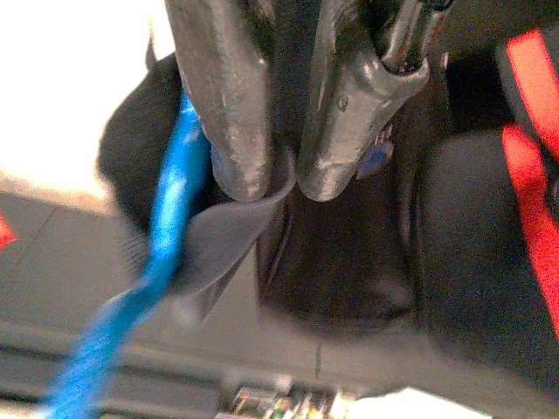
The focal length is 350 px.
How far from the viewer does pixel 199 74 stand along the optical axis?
0.056 meters

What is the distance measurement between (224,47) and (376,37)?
23 millimetres

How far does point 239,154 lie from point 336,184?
28 millimetres

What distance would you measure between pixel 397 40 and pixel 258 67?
0.071ft

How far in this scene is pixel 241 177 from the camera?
7.7 centimetres

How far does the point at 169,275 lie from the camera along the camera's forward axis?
10.3 cm

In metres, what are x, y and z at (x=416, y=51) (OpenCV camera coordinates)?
(0.021, -0.024, 0.055)

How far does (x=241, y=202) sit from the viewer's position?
0.093 meters

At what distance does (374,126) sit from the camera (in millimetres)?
65

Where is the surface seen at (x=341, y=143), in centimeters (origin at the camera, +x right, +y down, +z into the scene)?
(1.2, -1.2, 6.9)

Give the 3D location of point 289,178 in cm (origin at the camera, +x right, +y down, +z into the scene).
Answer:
(0.2, -0.7, 9.4)

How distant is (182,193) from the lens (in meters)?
0.100

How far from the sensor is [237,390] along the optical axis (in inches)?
33.75

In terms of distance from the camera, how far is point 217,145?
6.8cm

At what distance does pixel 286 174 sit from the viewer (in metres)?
0.093

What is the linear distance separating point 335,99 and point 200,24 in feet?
0.082
